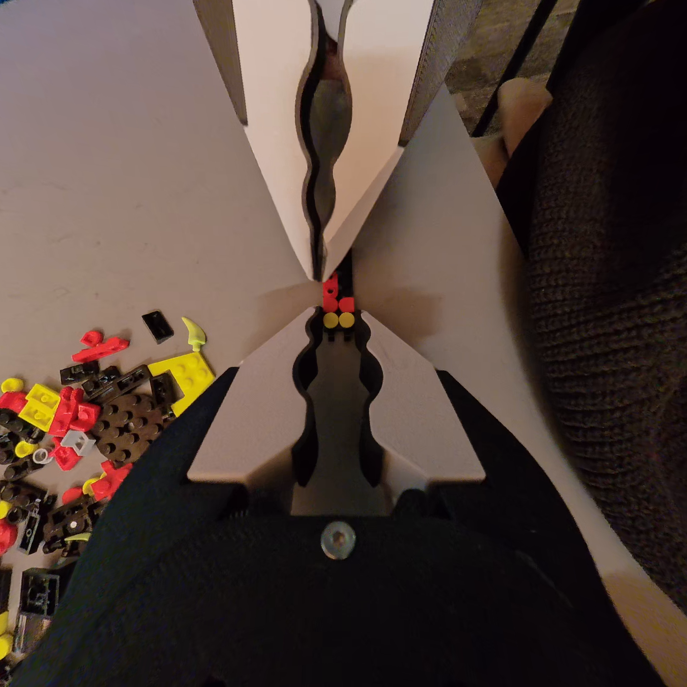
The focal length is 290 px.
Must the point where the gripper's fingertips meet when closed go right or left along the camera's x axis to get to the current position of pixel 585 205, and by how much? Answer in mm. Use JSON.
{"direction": "right", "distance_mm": 105}

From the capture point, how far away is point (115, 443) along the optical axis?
0.138 metres

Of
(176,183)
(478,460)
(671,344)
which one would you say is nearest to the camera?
(478,460)

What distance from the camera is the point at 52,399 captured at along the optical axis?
0.140 m

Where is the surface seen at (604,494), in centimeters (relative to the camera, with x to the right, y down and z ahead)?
(10.6, 6.1, 11.7)

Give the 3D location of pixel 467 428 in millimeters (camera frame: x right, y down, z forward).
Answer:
(33, 22, 76)

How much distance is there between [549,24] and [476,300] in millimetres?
1768

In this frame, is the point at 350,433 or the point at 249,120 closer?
the point at 249,120

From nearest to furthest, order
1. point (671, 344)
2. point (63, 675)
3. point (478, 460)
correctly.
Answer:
point (63, 675)
point (478, 460)
point (671, 344)

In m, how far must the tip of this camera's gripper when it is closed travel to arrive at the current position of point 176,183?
0.126

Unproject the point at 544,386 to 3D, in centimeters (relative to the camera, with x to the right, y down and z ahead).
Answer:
(10.5, 2.3, 15.0)

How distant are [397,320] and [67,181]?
0.670ft

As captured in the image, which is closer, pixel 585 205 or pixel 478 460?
pixel 478 460

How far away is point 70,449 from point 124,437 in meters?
0.024

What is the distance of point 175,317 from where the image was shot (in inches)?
6.01

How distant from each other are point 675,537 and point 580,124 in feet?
0.592

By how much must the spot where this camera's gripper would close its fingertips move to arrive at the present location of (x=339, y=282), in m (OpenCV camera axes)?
(-0.002, -0.018, 0.003)

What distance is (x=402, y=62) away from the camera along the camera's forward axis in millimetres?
91

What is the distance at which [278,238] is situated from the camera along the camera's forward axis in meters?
0.163

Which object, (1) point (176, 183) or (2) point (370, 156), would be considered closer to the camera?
(2) point (370, 156)

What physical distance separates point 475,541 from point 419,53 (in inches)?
5.16

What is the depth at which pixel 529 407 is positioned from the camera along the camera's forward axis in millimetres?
148

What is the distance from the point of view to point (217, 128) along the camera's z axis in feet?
0.575

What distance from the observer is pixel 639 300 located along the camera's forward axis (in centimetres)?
10.0

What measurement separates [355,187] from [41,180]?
7.42 inches

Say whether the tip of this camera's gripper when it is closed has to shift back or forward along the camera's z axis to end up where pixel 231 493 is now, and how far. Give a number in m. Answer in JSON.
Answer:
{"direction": "back", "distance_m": 0.092}

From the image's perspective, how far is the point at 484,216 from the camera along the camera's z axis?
16.9 centimetres
